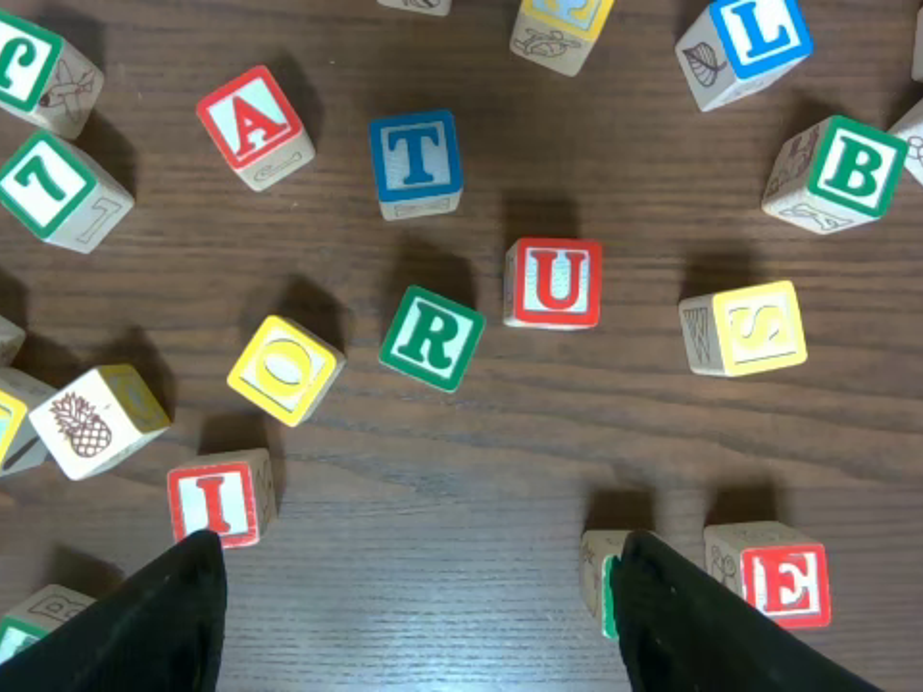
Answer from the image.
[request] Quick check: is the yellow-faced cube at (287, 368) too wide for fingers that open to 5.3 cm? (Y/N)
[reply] N
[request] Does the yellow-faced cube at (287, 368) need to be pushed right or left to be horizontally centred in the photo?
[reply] right
